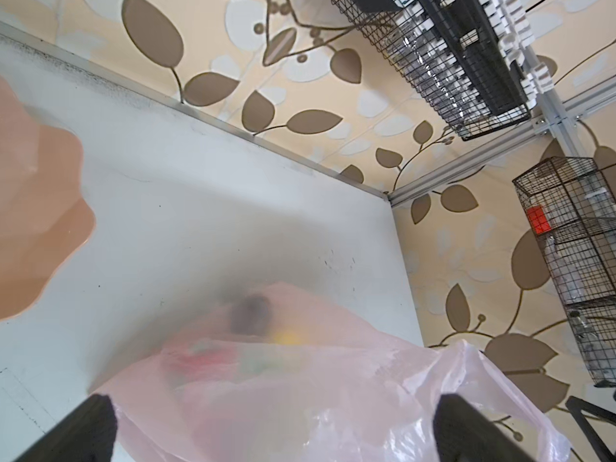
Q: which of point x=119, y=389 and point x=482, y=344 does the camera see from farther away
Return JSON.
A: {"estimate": "point x=482, y=344"}
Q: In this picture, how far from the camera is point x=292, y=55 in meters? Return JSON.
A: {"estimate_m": 0.533}
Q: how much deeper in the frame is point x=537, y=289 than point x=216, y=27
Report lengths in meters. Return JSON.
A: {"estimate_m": 0.304}
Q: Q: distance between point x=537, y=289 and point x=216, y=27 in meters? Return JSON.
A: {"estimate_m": 0.808}
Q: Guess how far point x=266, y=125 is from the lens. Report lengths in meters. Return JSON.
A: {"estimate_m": 0.666}
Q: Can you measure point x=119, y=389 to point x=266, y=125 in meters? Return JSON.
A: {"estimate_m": 0.506}
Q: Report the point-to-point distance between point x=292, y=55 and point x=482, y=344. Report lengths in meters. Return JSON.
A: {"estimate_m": 0.737}
